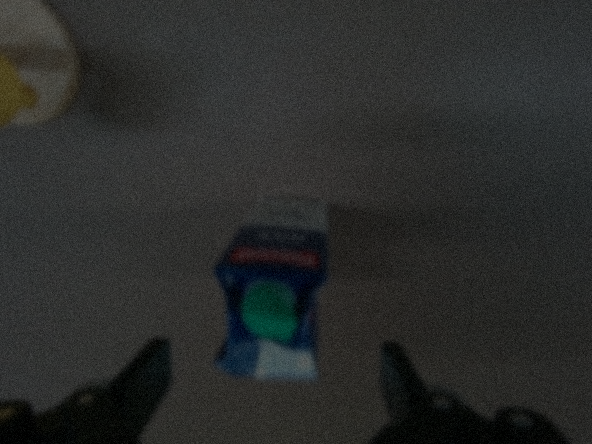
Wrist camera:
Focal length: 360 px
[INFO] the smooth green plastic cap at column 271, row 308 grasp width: 3.1 cm
